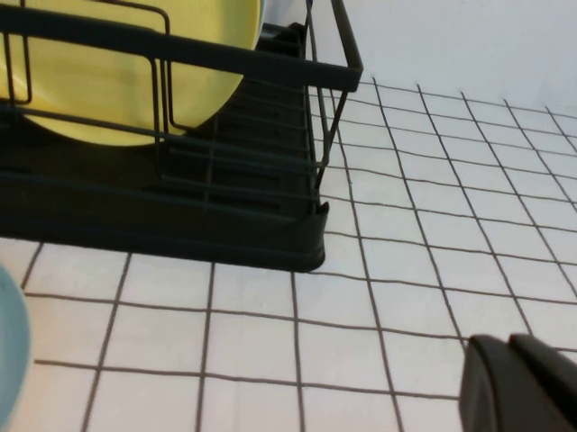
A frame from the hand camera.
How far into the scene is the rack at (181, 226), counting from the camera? 0.28 metres.
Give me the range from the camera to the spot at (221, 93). 0.32 metres.
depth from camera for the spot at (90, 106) 0.31 metres.
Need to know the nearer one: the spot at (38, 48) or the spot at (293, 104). The spot at (38, 48).
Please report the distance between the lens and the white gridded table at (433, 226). 0.34 metres.
